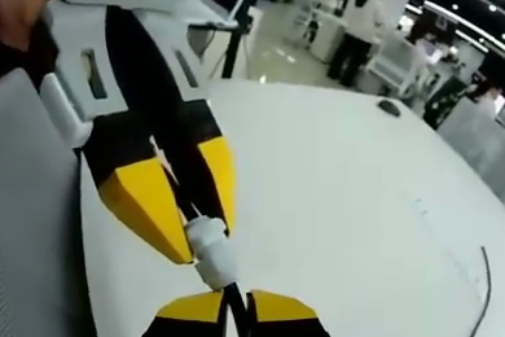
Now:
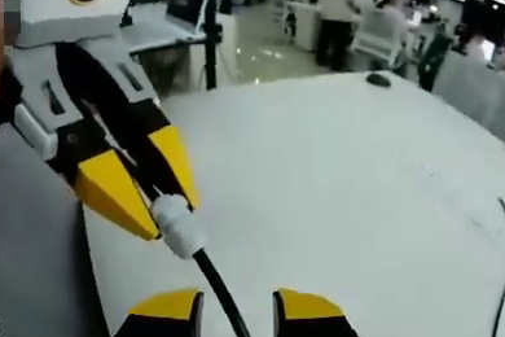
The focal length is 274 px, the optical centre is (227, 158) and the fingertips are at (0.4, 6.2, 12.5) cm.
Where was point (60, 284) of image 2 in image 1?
[46, 260]
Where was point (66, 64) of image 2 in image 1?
[116, 35]
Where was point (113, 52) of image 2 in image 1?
[171, 33]
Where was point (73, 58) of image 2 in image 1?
[124, 30]
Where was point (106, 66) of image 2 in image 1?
[162, 49]
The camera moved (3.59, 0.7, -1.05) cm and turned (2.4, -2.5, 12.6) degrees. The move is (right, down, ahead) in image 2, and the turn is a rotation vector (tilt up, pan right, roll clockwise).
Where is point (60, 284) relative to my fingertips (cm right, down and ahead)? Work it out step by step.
In image 1: (46, 260)
Lens distortion: too large to triangulate
Depth by eye ≈ 24.5 cm
Right of the camera ≈ -19.0 cm
Down from the camera ≈ 14.3 cm
From the fingertips = (right, down, depth) − fingertips = (-19.0, 14.3, 24.5) − (0.4, 6.2, 12.5) = (-19.4, 8.1, 12.0) cm
Between the fingers? no
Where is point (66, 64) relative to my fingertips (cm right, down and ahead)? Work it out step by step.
In image 1: (116, 35)
Lens distortion: too large to triangulate
Depth by eye ≈ 14.1 cm
Right of the camera ≈ -9.9 cm
Down from the camera ≈ -5.8 cm
From the fingertips = (right, down, depth) − fingertips = (-9.9, -5.8, 14.1) − (0.4, 6.2, 12.5) = (-10.3, -12.0, 1.6) cm
Between the fingers? no
